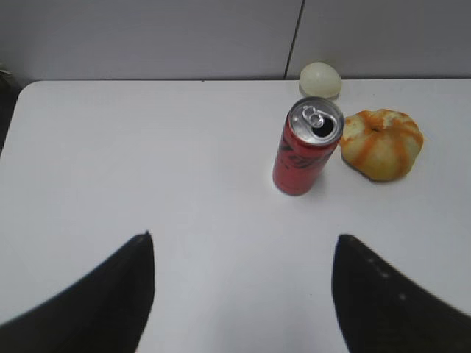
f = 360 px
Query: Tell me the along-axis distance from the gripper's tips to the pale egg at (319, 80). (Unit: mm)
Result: 404mm
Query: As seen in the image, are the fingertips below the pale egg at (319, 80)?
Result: yes
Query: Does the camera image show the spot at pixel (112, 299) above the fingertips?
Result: no
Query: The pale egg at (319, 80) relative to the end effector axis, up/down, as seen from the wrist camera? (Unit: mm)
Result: up 2mm
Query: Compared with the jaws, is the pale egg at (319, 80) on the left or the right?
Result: right
